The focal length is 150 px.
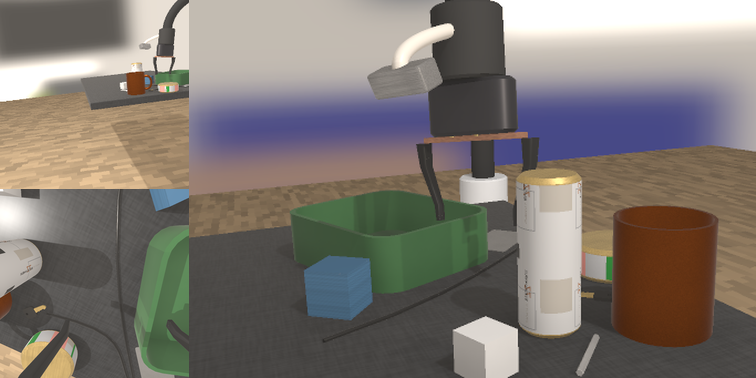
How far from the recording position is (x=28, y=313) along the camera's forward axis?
0.781 ft

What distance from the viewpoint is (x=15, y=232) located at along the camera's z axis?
19.9 cm

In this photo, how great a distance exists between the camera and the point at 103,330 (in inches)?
9.43

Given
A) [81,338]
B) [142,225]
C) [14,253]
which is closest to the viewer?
[14,253]

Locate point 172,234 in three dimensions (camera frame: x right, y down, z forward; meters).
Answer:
(0.072, -0.045, 0.139)

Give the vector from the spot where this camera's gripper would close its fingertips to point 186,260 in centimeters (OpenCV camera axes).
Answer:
(8.8, -7.0, 2.7)

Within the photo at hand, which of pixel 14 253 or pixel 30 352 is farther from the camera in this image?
pixel 30 352

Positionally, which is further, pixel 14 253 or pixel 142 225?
pixel 142 225

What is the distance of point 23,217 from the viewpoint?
0.629ft

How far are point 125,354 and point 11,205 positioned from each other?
270 millimetres

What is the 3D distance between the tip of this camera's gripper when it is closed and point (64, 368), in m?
0.13

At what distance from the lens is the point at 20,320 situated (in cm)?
24.9

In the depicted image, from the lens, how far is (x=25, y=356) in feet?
0.74

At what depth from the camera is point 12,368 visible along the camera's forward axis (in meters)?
1.29

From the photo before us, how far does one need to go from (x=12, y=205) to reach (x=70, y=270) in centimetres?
10.7

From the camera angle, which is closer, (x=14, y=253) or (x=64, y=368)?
(x=14, y=253)

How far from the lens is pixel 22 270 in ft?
0.52

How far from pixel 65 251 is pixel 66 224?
1.30 inches

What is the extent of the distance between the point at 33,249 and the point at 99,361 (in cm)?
21.0

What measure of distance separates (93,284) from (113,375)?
0.18m

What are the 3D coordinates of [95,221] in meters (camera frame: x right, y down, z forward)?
(0.001, -0.076, 0.185)

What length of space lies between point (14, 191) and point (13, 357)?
1.41m

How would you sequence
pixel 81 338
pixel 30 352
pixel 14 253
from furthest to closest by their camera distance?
pixel 81 338 > pixel 30 352 > pixel 14 253

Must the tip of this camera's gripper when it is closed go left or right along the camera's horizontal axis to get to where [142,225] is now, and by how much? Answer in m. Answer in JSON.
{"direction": "right", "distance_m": 0.033}

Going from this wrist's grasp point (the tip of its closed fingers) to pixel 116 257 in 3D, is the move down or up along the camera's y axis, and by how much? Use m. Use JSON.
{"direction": "up", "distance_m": 0.076}

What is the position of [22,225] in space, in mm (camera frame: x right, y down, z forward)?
(-93, -74, 195)

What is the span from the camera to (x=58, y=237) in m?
0.20
